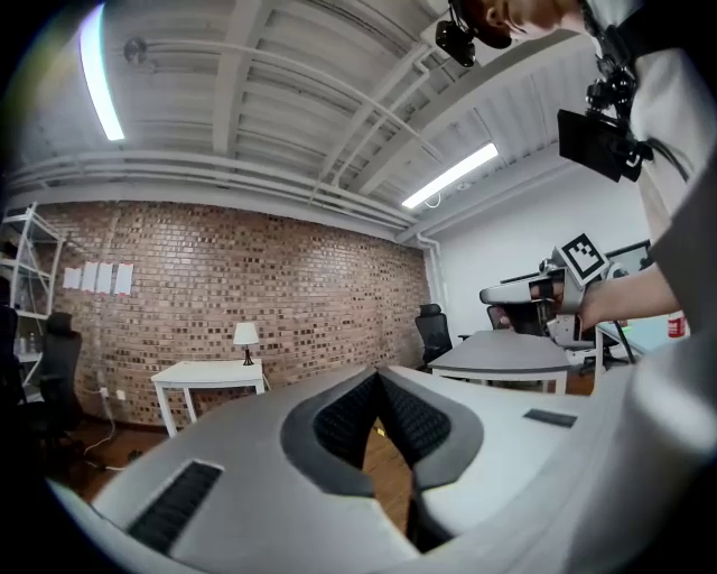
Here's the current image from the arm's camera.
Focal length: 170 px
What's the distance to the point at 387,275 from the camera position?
About 2.63 m.
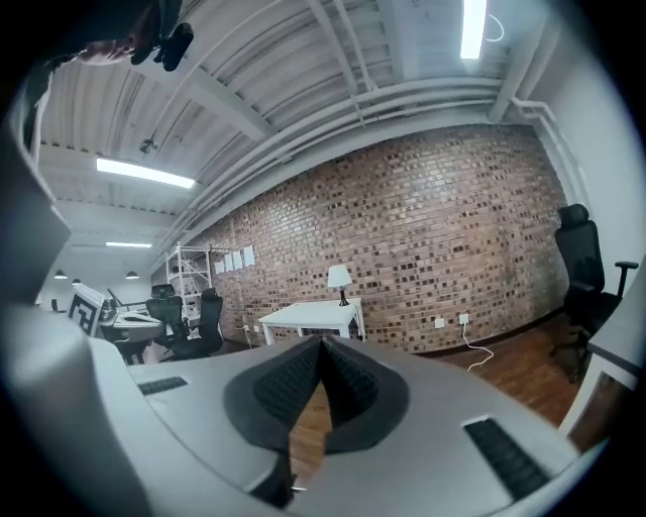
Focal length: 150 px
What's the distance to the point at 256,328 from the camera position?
About 2.05 m.
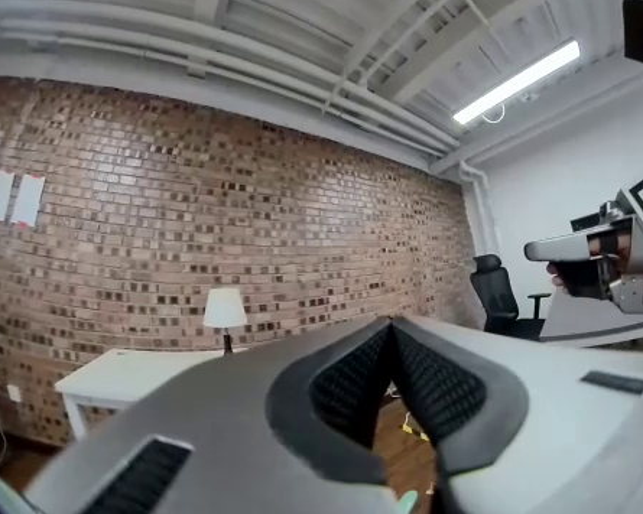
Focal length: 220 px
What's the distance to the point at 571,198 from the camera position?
About 1.33 m.
